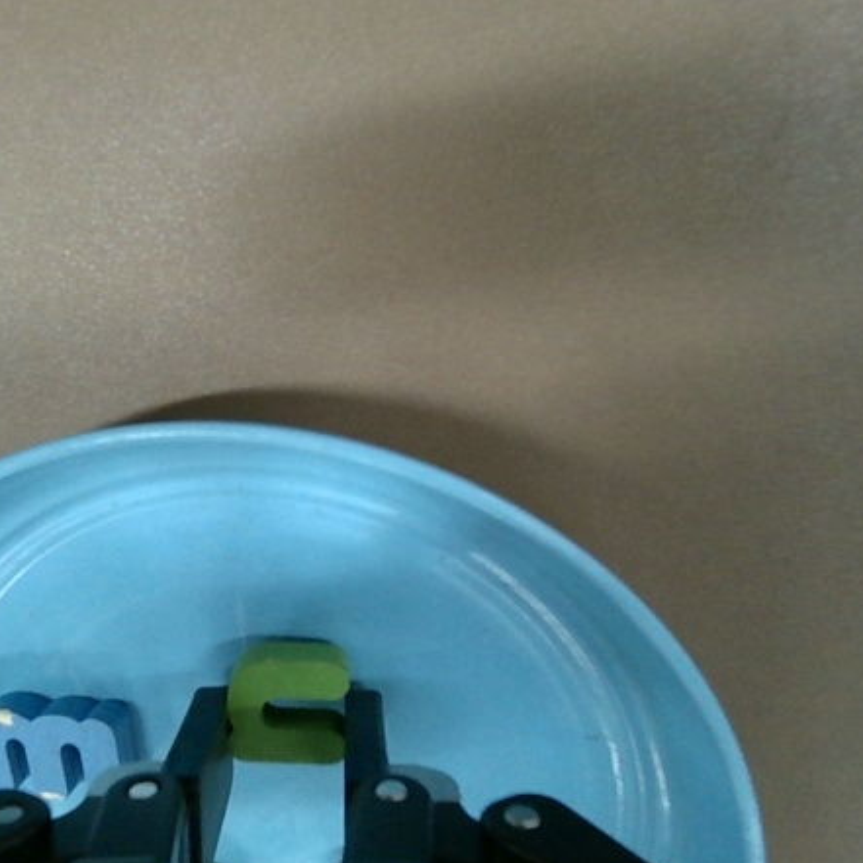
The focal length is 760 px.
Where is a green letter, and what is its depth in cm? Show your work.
Pixel: (288, 701)
Opposite edges: (284, 761), (292, 638)
Size in the image = sqrt((292 - 284)**2 + (761 - 638)**2) = 123 px
Actual size ~ 2.4 cm
Depth = focal length * actual size / size in the image = 760 * 2.4 / 123 = 14.8 cm
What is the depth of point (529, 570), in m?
0.14
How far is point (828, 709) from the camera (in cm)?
15.4
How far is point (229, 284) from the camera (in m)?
0.14
